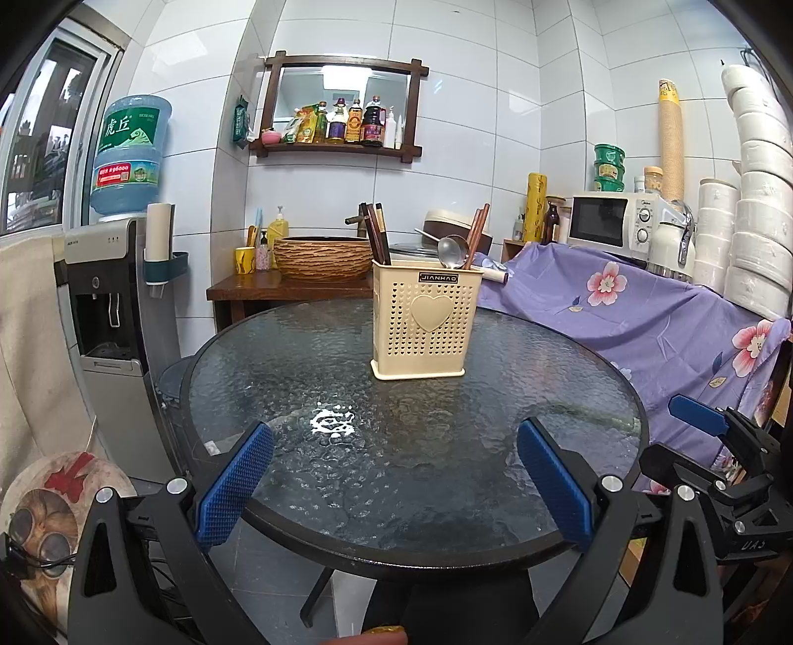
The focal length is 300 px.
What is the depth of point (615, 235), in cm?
86.0
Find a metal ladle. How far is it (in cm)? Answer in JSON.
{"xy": [452, 247], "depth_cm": 41.7}
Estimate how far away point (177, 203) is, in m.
0.777
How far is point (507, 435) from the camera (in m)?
0.320
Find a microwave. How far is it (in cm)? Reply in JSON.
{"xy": [612, 223], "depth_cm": 86.6}
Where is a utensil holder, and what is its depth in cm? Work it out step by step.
Position in the image: (425, 303)
Edges: (373, 319), (472, 321)
Apparent size = √((472 - 373)² + (321 - 319)²) = 99 px
Actual size ≈ 13.8 cm
Distance from the camera = focal length × actual size / apparent size = 300 × 13.8 / 99 = 41.8 cm
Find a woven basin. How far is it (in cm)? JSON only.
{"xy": [304, 258], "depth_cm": 93.8}
